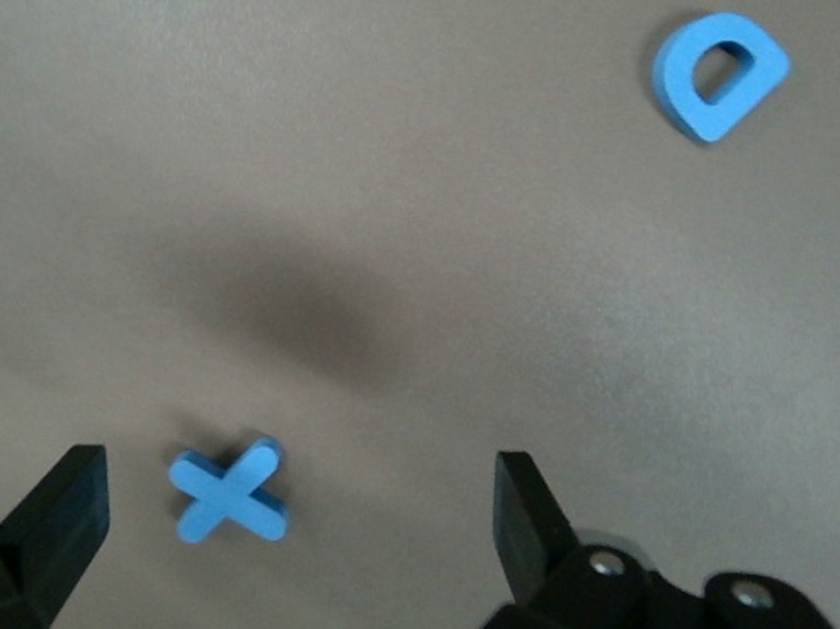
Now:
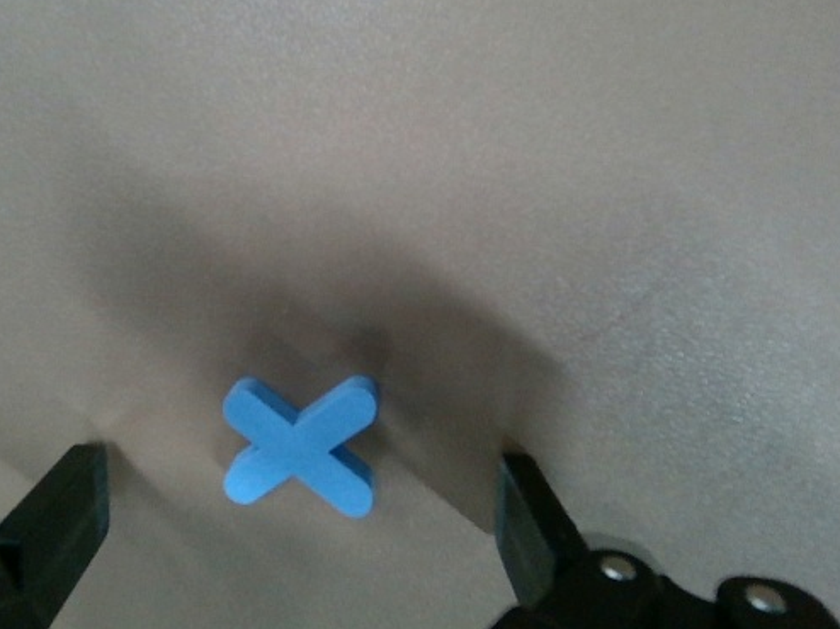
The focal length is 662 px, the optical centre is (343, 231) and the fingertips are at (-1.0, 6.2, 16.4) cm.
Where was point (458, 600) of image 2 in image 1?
[364, 594]
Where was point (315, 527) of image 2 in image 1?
[247, 552]
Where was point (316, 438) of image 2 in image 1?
[239, 486]
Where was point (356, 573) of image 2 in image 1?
[284, 583]
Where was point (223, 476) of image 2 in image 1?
[177, 526]
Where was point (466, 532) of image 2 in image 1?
[359, 540]
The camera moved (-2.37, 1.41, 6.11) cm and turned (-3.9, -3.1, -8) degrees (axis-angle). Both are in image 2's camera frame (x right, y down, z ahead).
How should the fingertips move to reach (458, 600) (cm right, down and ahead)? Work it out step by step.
Match in image 1: (364, 594)
Lens distortion: small
With the camera's turn undone = (364, 594) rotated by (3.9, 3.1, 8) degrees = (352, 540)
Parallax in x = 352 - 458 = -106 px
Pixels from centre = 352 - 343 = 9 px
Depth = (focal length * move right - pixels from centre * move ahead) / parallax = (662 * (-2.37) - 9 * 6.11) / (-106) = (-1568.94 - 54.99) / (-106) = -1623.93 / (-106) = 15.3 cm
Right of the camera = (x - centre x) * depth / focal length = (458 - 343) * 15.3 / 662 = 2.7 cm
Down from the camera = (y - centre y) * depth / focal length = (600 - 231) * 15.3 / 662 = 8.5 cm
From the fingertips = (right, down, depth) - fingertips = (2.7, 8.5, 15.3) - (-1.0, 6.2, 16.4) = (3.7, 2.3, -1.1) cm
If I closed now, would that point be between the fingertips? no
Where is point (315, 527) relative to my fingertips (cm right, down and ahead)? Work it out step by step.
Match in image 1: (247, 552)
Lens distortion: small
With the camera's turn undone = (247, 552) rotated by (3.9, 3.1, 8) degrees = (247, 483)
Parallax in x = 247 - 315 = -68 px
Pixels from centre = 247 - 343 = -96 px
Depth = (focal length * move right - pixels from centre * move ahead) / parallax = (662 * (-2.37) - (-96) * 6.11) / (-68) = (-1568.94 - (-586.56)) / (-68) = -982.38 / (-68) = 14.4 cm
Right of the camera = (x - centre x) * depth / focal length = (315 - 343) * 14.4 / 662 = -0.6 cm
Down from the camera = (y - centre y) * depth / focal length = (527 - 231) * 14.4 / 662 = 6.4 cm
From the fingertips = (right, down, depth) - fingertips = (-0.6, 6.4, 14.4) - (-1.0, 6.2, 16.4) = (0.4, 0.2, -2.0) cm
If I closed now, would that point be between the fingertips? yes
